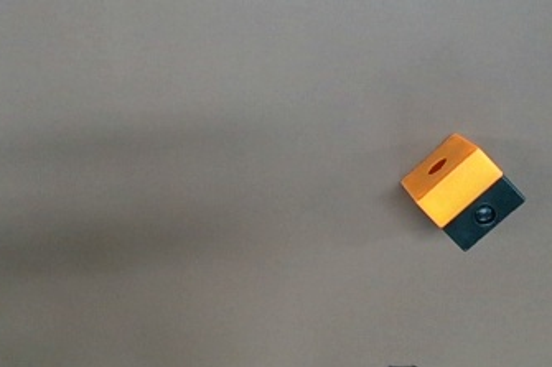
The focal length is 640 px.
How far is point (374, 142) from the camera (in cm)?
62.5
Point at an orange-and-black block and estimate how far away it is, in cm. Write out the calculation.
Position in the image: (463, 193)
Edges: (430, 155), (495, 226)
Size in pixels = sqrt((495 - 430)^2 + (226 - 155)^2) = 96 px
Physical size: about 8.9 cm
Distance from the camera = focal length * physical size / size in pixels = 640 * 8.9 / 96 = 59.3 cm
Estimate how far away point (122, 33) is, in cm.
61.3
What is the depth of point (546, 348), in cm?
66.2
